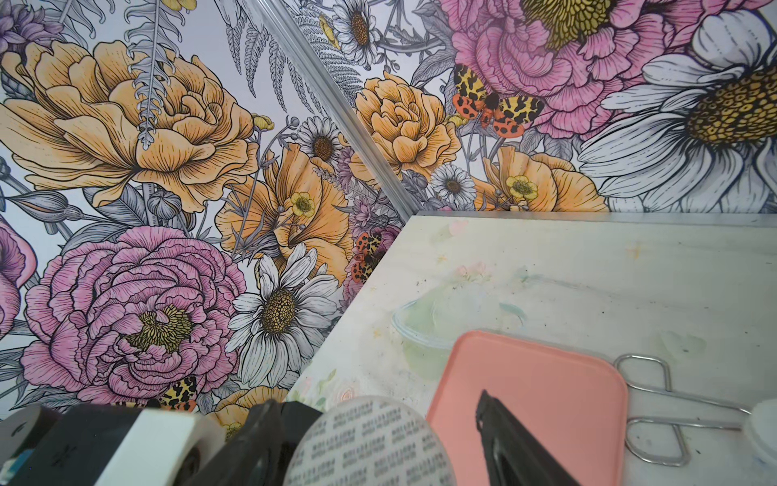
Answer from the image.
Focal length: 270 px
end effector lateral offset to the lid (millimeters; positive means right):
-4
EE-frame vertical error the lid (millimeters; count down as positive):
2
